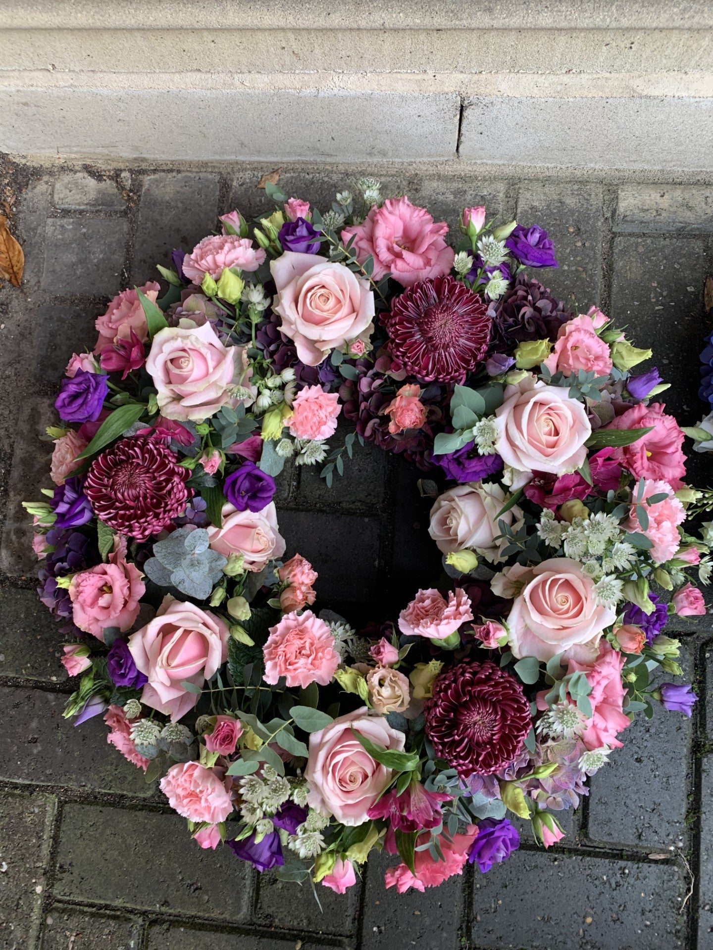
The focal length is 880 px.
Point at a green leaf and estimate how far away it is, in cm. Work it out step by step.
Position in the image: (113, 427)
Opposite edges: (77, 458), (142, 403)
Span in the image = √((142 − 77)² + (458 − 403)²) = 85 px
True span ≈ 7.3 cm
Depth = focal length × true span ÷ span in the image = 880 × 7.3 ÷ 85 = 75.6 cm
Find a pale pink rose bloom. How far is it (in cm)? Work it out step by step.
Position in the image: (178, 654)
Opposite edges: (158, 710), (196, 606)
Span in the image = √((196 − 158)² + (710 − 606)²) = 111 px
True span ≈ 9.2 cm
Depth = focal length × true span ÷ span in the image = 880 × 9.2 ÷ 111 = 72.9 cm
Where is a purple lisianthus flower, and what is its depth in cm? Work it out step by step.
Position in the image: (469, 463)
Opposite edges: (432, 460), (502, 464)
Span in the image = √((502 − 432)² + (464 − 460)²) = 70 px
True span ≈ 6.0 cm
Depth = focal length × true span ÷ span in the image = 880 × 6.0 ÷ 70 = 75.4 cm
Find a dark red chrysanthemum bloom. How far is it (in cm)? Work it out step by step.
Position in the image: (477, 717)
Opposite edges: (472, 659), (481, 774)
Span in the image = √((481 − 472)² + (774 − 659)²) = 115 px
True span ≈ 9.1 cm
Depth = focal length × true span ÷ span in the image = 880 × 9.1 ÷ 115 = 69.6 cm
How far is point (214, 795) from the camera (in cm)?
72.1
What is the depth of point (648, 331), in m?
0.90
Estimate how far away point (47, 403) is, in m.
0.96
